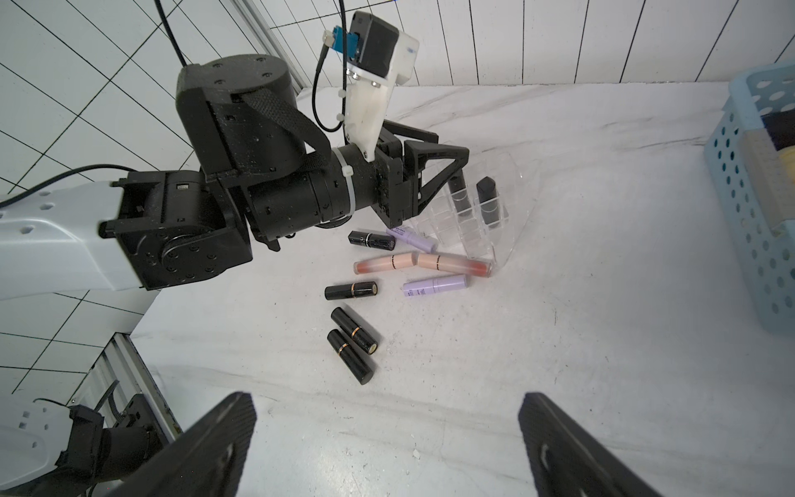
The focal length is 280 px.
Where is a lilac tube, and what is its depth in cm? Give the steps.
Location: (437, 285)
Opposite edges: (403, 291), (466, 280)
Span in pixels = sqrt((466 - 403)^2 + (291 - 280)^2) = 64 px
Actual span ≈ 8.2 cm
Depth = focal length * actual span / span in pixels = 280 * 8.2 / 64 = 35.9 cm
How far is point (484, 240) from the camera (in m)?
0.366
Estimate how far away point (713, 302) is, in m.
0.252
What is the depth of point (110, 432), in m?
0.411
